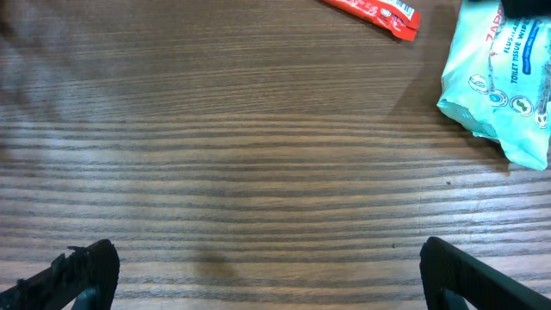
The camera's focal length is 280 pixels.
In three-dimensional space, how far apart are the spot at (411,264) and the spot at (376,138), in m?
0.08 m

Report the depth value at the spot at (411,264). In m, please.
The depth is 0.17 m.

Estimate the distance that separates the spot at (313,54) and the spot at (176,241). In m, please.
About 0.15 m apart.

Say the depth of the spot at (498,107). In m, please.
0.17 m or so.

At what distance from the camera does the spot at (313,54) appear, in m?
The camera is 0.20 m from the spot at (313,54).

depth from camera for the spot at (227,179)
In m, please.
0.17 m, roughly.

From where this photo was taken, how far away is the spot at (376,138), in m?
Somewhere near 0.19 m.

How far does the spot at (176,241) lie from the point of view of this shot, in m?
0.16 m, roughly.

